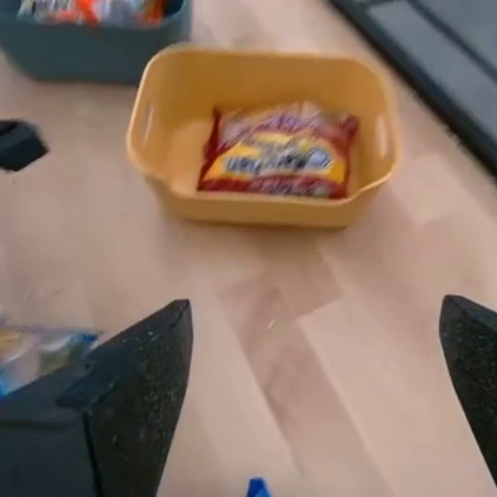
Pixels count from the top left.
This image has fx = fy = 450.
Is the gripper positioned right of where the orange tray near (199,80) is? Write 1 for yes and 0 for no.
1

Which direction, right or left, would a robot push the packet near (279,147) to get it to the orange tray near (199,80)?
left

